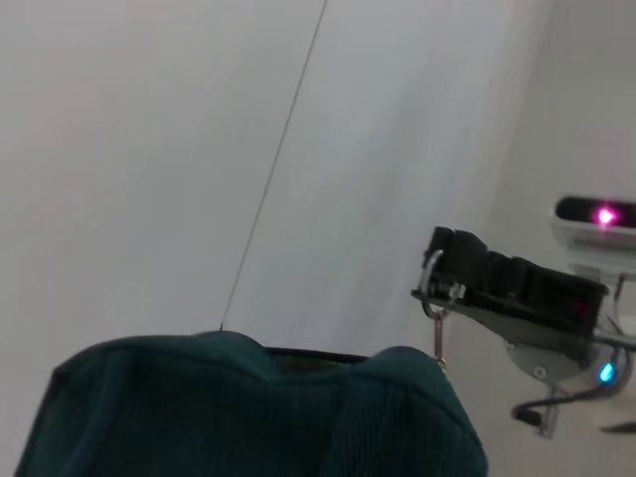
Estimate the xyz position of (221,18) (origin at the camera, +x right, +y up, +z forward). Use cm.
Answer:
(-8.0, 19.7, 53.7)

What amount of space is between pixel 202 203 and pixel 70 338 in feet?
0.56

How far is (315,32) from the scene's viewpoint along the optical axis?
2.195 feet

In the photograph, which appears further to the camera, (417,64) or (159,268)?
(417,64)

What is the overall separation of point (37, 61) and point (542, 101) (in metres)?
1.42

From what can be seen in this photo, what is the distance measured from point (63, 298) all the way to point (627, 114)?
144.9cm

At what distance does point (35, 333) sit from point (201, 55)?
0.870ft

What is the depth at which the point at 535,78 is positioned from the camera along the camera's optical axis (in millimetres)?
1576

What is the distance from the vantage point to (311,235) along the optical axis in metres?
0.78

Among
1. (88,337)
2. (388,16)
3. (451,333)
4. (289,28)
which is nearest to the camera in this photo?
(88,337)

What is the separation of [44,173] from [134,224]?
98mm

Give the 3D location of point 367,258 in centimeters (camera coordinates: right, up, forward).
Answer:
(8.8, -2.7, 95.6)

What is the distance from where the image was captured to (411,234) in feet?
3.61

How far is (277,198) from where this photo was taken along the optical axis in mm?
688

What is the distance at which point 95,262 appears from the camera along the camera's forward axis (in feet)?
1.60

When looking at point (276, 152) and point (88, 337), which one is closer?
point (88, 337)

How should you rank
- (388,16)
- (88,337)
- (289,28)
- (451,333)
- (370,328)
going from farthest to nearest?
(451,333), (370,328), (388,16), (289,28), (88,337)

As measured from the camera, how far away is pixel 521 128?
61.77 inches

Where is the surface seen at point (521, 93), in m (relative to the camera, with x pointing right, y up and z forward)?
(0.520, 0.367, 1.514)

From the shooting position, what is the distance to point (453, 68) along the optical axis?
1.06m

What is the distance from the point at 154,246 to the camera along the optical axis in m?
0.54

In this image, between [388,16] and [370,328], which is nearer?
[388,16]

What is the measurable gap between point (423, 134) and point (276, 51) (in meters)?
0.46
